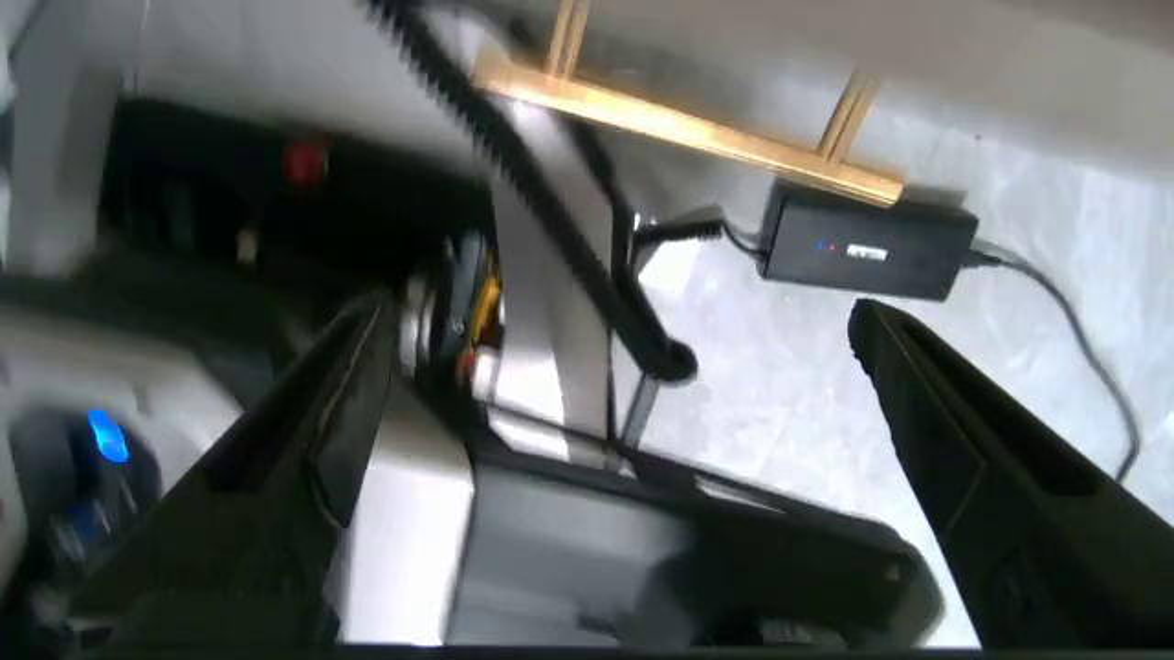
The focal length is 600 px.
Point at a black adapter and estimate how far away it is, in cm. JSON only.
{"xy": [864, 242], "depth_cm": 68.3}
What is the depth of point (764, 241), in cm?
70.1
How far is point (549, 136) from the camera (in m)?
0.404
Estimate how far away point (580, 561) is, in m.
0.272
